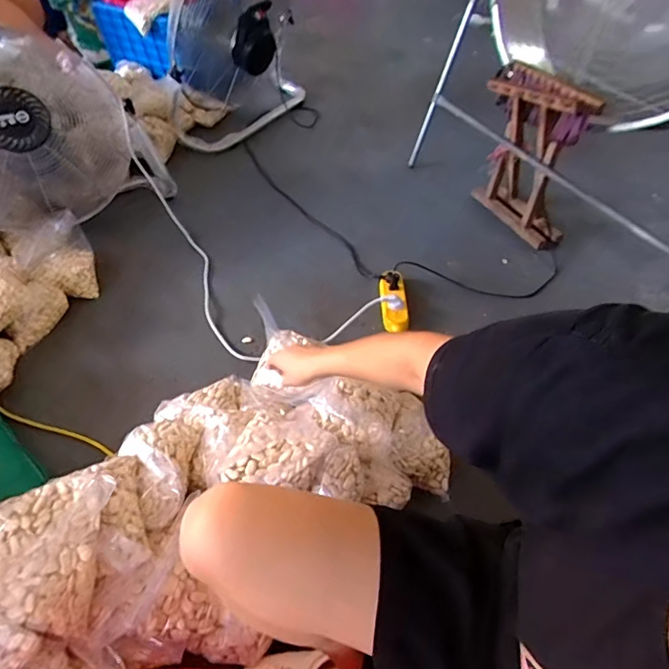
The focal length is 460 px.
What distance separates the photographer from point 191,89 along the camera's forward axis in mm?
1602

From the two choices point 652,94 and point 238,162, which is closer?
point 652,94

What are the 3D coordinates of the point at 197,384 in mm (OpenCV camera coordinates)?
(-300, 109, 1020)

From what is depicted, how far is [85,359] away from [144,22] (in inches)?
52.48

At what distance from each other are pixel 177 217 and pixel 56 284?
14.50 inches

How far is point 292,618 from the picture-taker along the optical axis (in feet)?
1.40

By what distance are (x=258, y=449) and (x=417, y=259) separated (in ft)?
2.44

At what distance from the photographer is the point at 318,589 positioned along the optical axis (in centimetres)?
42.6

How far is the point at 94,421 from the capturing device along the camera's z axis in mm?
963

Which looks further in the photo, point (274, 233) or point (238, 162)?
point (238, 162)

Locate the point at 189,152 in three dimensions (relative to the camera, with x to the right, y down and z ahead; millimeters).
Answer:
(-501, -629, 1603)

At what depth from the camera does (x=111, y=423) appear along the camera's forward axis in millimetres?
963

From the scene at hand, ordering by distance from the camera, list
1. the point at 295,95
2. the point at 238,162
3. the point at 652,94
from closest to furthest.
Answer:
the point at 652,94 < the point at 238,162 < the point at 295,95

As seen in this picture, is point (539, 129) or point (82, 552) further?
point (539, 129)

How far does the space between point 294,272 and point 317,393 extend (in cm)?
40.6

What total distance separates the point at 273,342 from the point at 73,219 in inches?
26.77

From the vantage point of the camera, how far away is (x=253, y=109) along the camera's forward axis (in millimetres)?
1750

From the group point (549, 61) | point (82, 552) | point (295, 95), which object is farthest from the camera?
point (295, 95)

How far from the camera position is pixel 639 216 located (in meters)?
1.21

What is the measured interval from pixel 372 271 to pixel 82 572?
86.4cm

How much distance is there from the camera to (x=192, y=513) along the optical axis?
0.44 meters

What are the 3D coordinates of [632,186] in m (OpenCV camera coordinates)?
(0.718, -0.357, 1.119)

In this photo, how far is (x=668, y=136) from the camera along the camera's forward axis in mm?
1002
